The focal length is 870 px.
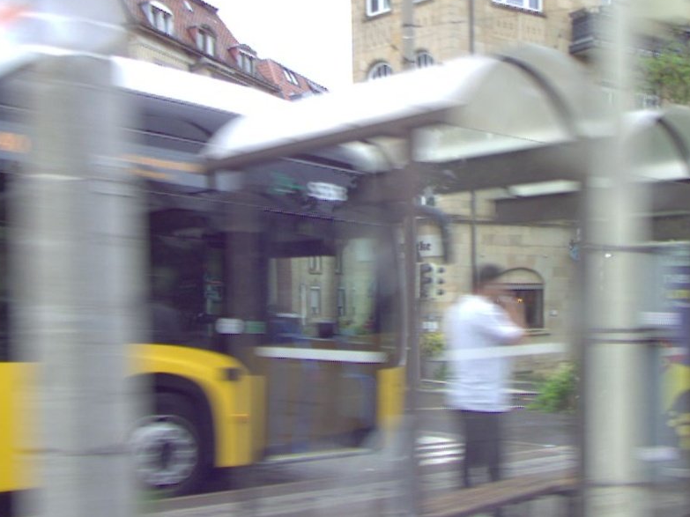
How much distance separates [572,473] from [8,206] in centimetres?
339

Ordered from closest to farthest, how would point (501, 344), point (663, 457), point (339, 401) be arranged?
point (663, 457) < point (501, 344) < point (339, 401)

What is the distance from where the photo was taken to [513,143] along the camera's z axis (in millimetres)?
5384

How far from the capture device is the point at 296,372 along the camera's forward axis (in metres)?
8.60

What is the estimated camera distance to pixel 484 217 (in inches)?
1122

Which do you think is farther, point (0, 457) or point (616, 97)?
point (0, 457)

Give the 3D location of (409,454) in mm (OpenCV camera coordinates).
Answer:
(304, 891, 4068)

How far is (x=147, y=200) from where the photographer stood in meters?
3.63

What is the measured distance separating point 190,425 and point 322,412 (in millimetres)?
1789

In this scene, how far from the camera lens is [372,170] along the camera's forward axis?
244 inches

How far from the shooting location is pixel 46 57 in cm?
347

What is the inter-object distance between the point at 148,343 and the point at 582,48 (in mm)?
1964

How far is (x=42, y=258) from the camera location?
11.4ft

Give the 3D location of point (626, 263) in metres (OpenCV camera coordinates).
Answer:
(0.94, 0.02, 2.96)

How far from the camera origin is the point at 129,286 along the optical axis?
3.69 metres

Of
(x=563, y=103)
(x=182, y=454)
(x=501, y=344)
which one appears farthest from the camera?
(x=182, y=454)

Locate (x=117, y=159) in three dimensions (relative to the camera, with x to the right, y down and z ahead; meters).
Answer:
(-0.96, -0.40, 3.67)

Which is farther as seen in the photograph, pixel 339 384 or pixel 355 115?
pixel 339 384

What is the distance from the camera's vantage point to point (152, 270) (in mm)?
3609

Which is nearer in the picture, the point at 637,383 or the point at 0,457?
the point at 637,383

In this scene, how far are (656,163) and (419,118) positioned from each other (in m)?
2.79

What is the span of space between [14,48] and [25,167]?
47 centimetres

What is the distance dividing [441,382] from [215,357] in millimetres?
1993
